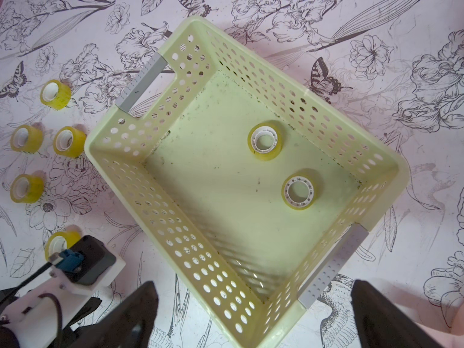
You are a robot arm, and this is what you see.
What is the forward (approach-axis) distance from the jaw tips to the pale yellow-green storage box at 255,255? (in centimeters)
13.3 cm more.
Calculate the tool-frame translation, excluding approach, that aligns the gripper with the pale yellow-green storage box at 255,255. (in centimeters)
It's 0.2 cm left and 11.3 cm down in the gripper's frame.
